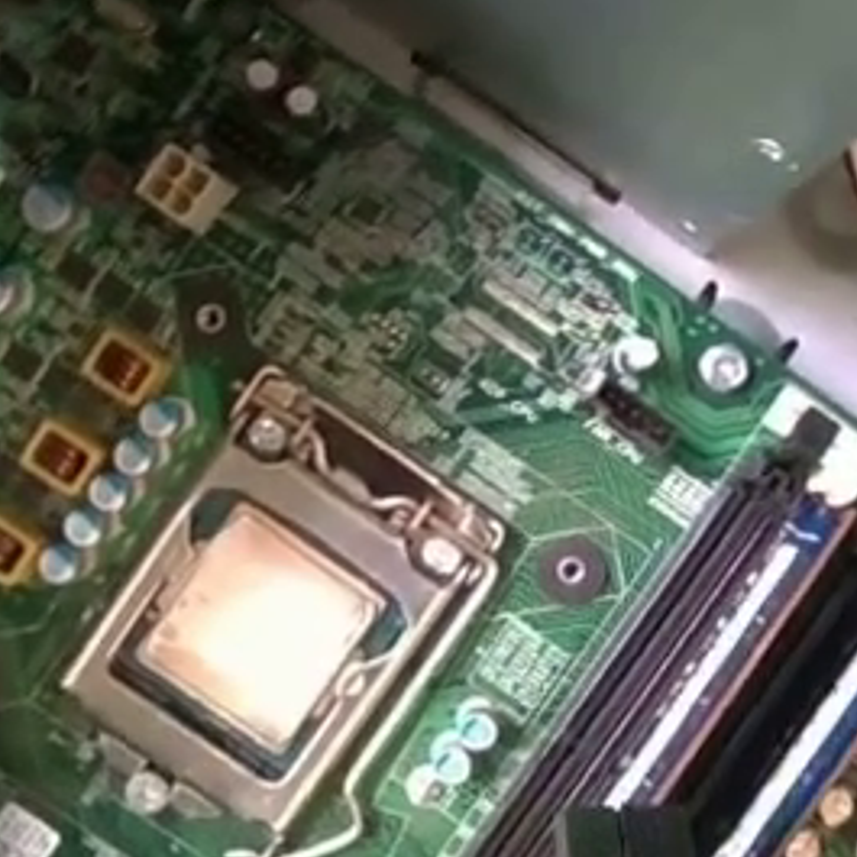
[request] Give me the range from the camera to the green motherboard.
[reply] 21.7 centimeters
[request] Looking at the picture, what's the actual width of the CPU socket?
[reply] 5.1 centimeters
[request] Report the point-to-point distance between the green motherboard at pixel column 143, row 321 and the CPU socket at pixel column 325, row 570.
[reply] 5.3 centimeters
